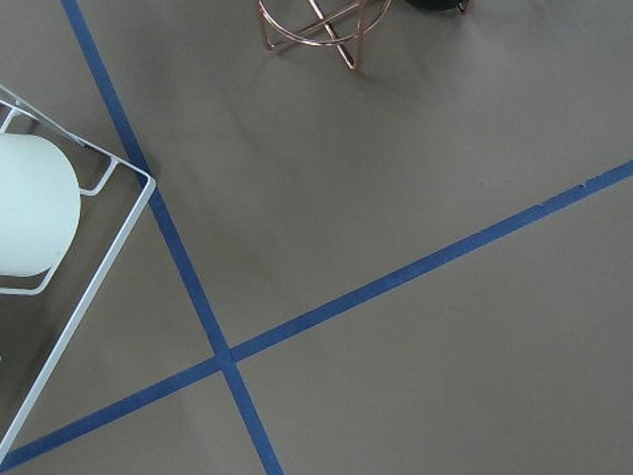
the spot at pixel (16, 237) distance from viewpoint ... 31 cm
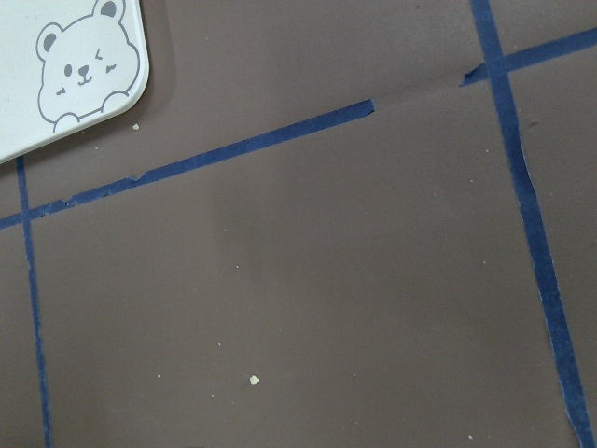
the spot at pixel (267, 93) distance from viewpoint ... 30 cm
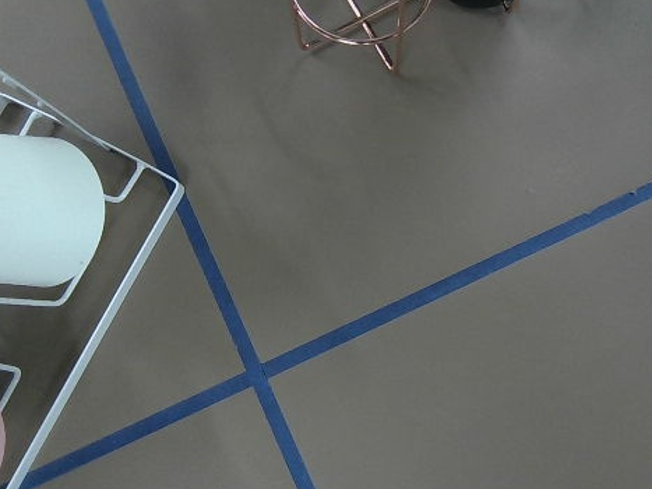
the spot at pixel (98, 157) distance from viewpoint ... 44 cm
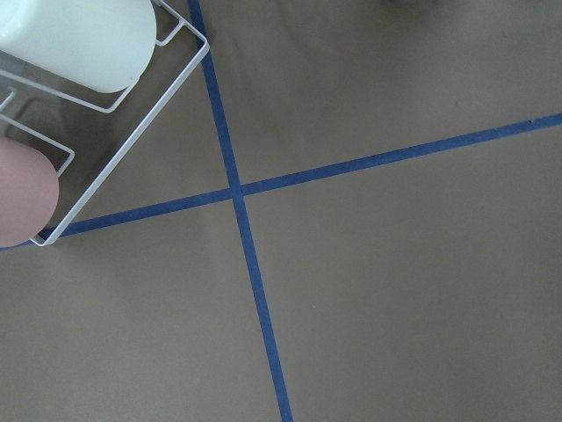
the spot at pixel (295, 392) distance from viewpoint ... 38 cm
